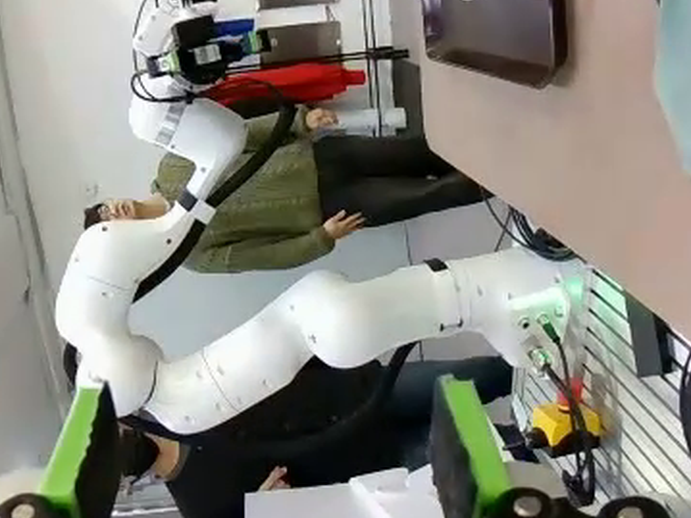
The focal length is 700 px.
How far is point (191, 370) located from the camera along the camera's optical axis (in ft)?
3.123

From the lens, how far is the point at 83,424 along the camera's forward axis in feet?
0.387

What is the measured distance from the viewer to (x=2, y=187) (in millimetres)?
3974

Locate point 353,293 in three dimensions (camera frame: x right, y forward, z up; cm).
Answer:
(1.1, 94.9, -4.7)

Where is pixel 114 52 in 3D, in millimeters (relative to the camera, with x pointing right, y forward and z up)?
(-1437, 4083, 1292)

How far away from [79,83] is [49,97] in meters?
0.228

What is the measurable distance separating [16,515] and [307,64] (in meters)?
4.357

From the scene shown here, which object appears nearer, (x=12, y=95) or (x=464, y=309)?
(x=464, y=309)

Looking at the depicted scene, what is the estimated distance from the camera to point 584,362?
98.1cm

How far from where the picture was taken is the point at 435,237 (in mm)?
4334

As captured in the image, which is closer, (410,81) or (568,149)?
(568,149)

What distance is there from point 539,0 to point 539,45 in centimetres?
4.5

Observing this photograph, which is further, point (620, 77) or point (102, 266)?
point (102, 266)

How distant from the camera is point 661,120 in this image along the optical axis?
19.66 inches

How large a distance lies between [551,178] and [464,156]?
0.255 m

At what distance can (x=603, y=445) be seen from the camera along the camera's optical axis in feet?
3.096

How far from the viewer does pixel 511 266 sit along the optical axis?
3.291 ft

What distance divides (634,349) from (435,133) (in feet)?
1.502

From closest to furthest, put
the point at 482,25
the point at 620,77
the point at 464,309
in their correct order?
the point at 620,77, the point at 482,25, the point at 464,309

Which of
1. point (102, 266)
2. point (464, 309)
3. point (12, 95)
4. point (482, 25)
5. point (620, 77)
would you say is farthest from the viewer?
point (12, 95)

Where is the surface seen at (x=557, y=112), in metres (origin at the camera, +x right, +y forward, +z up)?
(0.214, 0.669, 0.143)

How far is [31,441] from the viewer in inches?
156.07

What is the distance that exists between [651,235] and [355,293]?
0.478 metres
